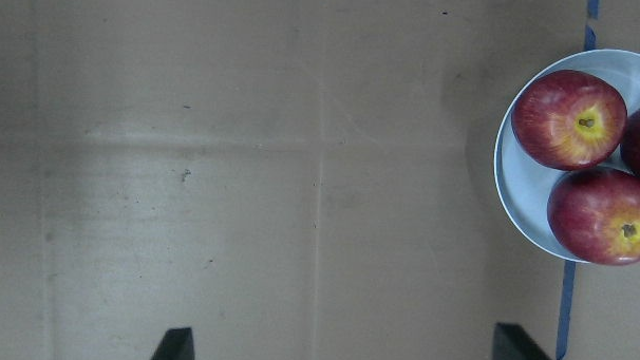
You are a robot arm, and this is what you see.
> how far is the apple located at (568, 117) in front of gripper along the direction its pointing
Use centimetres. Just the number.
20.5
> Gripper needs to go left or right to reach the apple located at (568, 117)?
right
